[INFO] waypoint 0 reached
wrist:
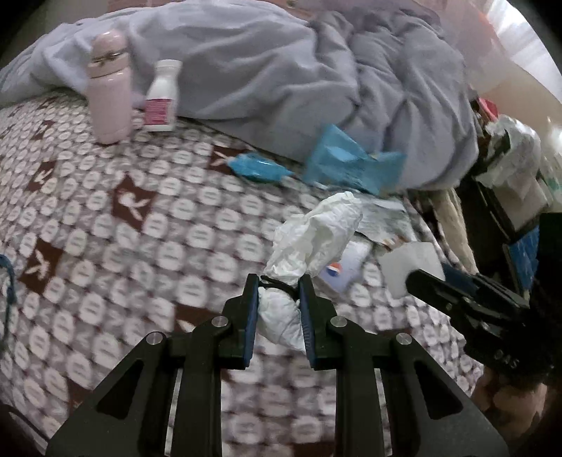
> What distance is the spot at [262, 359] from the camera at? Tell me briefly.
Roughly 6.1 inches.
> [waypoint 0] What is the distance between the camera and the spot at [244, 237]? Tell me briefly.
Roughly 8.5 inches.
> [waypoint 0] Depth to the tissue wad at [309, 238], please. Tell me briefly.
Roughly 4.2 inches from the viewpoint.
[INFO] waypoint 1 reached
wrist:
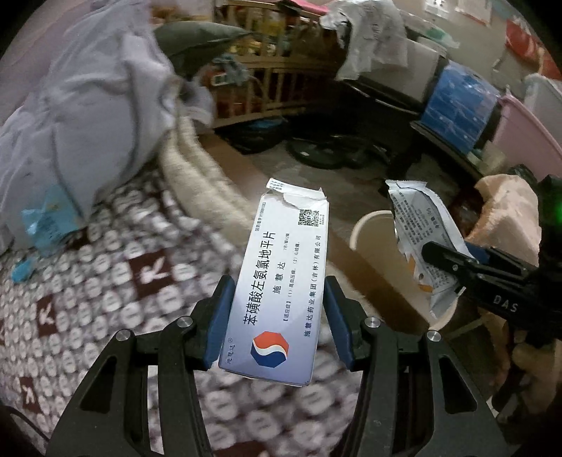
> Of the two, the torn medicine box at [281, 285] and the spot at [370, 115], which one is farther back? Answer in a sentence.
My answer is the spot at [370, 115].
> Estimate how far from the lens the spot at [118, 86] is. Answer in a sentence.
Its depth is about 6.4 inches.
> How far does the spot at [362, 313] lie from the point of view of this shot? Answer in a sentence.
Its depth is about 3.3 inches.
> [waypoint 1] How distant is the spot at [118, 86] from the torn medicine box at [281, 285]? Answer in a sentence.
They're about 11.2 inches apart.
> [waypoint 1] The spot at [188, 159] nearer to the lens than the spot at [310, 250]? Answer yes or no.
no
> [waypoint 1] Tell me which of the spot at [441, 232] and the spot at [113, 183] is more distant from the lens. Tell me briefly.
The spot at [113, 183].
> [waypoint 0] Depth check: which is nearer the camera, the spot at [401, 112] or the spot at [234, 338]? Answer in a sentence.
The spot at [234, 338] is in front.
